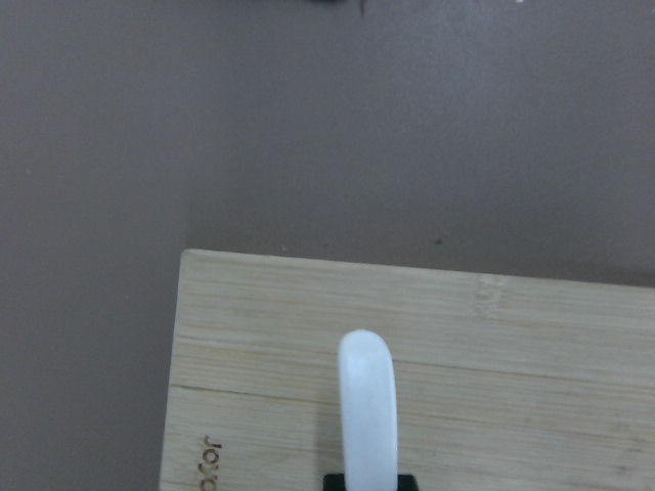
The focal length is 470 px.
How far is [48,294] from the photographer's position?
9.81 inches

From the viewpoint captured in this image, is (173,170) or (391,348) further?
(173,170)

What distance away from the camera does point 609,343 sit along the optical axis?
0.204 m

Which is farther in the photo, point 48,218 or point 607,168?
point 48,218

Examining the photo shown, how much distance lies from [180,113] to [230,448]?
0.168m

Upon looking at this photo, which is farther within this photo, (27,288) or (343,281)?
(27,288)

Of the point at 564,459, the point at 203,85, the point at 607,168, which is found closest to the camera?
the point at 564,459

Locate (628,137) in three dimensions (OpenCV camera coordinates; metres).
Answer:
(0.142, -0.051, 0.224)

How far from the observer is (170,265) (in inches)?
9.57

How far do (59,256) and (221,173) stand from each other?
0.318 feet

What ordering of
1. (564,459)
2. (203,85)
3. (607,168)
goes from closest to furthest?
(564,459)
(607,168)
(203,85)

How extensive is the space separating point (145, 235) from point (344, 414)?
5.80 inches

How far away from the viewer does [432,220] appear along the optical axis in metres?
0.231

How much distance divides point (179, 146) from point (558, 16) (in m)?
0.199

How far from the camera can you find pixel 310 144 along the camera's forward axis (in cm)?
23.9

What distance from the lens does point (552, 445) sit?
0.672 feet

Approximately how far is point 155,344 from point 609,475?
21.8 centimetres

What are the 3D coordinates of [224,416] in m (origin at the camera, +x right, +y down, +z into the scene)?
(-0.048, 0.080, 0.219)

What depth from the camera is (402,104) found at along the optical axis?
0.235 metres

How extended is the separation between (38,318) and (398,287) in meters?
0.189

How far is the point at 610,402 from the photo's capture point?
0.203m

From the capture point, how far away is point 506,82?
23.1cm

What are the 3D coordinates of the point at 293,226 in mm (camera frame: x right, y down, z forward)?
(-18, -9, 238)
